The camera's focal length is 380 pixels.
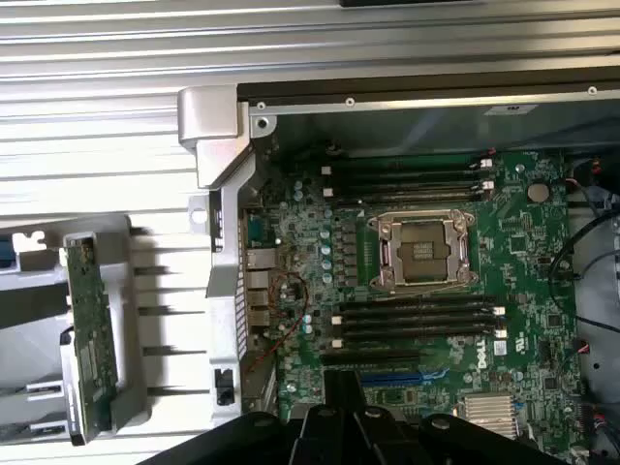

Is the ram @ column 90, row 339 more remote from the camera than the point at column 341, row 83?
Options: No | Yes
Yes
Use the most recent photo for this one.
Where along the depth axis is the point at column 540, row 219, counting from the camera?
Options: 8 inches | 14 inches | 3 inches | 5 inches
14 inches
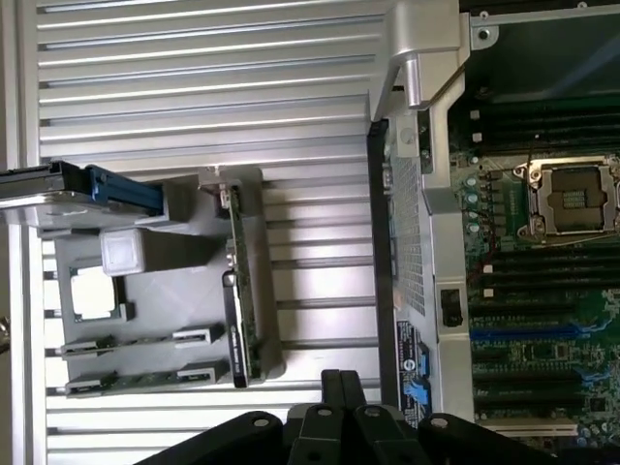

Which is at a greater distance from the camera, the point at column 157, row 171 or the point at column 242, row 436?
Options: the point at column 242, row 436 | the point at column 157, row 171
the point at column 157, row 171
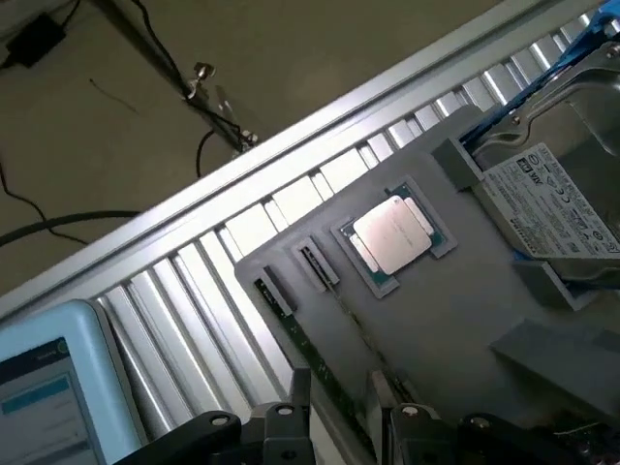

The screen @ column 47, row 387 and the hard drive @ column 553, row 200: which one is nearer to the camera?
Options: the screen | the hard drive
the hard drive
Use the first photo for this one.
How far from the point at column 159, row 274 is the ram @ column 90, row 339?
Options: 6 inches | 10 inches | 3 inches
3 inches
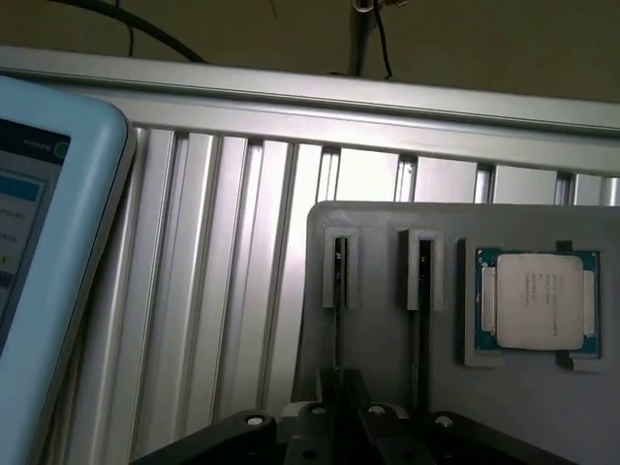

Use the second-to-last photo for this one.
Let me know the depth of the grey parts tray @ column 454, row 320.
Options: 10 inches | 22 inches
10 inches
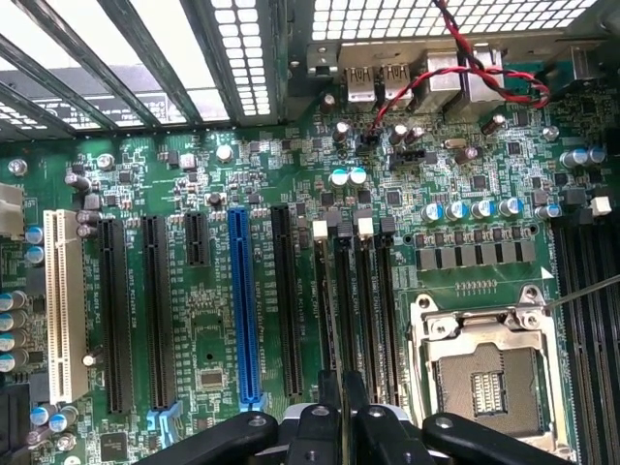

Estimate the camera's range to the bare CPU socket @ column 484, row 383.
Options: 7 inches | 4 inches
7 inches
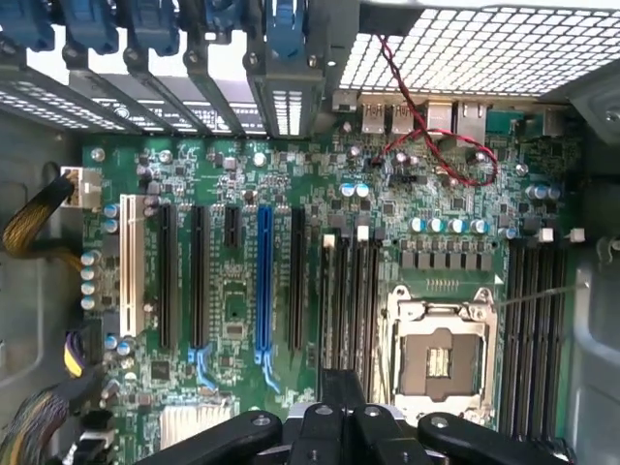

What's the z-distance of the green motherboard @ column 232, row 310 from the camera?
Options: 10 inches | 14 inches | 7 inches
10 inches
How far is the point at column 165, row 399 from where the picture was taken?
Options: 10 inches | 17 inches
10 inches
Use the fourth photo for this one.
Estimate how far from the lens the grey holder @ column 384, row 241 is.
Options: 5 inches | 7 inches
7 inches
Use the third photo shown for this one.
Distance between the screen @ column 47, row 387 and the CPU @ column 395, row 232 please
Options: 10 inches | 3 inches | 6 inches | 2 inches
10 inches
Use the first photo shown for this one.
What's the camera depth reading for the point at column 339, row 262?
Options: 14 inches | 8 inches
14 inches
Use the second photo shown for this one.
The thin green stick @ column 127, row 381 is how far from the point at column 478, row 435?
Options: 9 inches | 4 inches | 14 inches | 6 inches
14 inches
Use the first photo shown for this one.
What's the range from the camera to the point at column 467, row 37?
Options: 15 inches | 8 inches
15 inches
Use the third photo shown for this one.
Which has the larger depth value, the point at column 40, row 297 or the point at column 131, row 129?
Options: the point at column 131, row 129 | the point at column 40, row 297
the point at column 131, row 129
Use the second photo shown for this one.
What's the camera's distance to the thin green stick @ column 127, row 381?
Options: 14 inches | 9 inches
14 inches
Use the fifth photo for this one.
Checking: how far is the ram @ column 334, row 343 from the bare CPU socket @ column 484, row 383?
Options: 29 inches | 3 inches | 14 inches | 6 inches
3 inches
